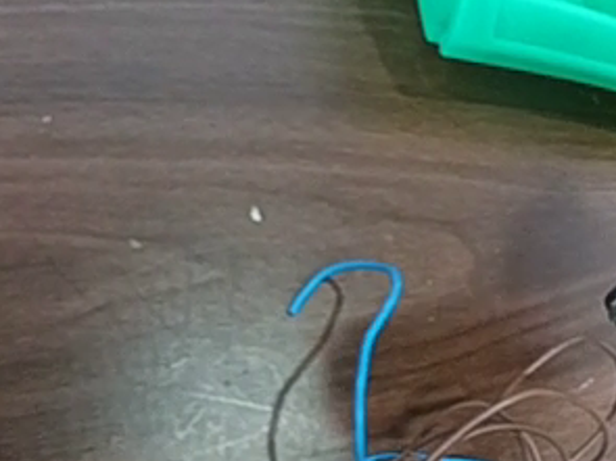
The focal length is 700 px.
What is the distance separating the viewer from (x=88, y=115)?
211mm

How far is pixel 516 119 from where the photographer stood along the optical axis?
272mm

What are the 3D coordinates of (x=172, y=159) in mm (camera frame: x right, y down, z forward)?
(-42, -22, 215)

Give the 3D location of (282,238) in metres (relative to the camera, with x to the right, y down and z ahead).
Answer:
(-0.008, 0.003, 0.216)

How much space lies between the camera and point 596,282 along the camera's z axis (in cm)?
25.2

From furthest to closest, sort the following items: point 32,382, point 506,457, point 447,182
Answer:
point 447,182
point 506,457
point 32,382

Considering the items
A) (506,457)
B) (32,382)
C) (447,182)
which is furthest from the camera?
(447,182)

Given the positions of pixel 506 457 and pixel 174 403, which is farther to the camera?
pixel 506 457

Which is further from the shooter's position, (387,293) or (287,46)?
(287,46)

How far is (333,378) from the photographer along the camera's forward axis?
20.2 centimetres

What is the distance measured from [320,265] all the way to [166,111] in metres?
0.070

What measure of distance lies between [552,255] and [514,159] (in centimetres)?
4.0

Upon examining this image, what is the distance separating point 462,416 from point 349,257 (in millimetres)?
62

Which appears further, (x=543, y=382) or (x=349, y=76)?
(x=349, y=76)

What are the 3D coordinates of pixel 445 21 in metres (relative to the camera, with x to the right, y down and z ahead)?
(0.048, -0.074, 0.238)

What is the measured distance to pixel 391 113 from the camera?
9.87 inches

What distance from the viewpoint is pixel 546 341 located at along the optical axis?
23.3 cm

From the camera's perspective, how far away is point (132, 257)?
0.198 m

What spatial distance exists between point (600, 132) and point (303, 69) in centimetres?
13.7

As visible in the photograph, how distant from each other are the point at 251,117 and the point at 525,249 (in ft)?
0.354

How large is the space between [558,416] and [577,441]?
1.2 centimetres

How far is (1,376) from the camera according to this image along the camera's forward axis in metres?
0.172

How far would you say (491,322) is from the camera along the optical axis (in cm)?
22.9
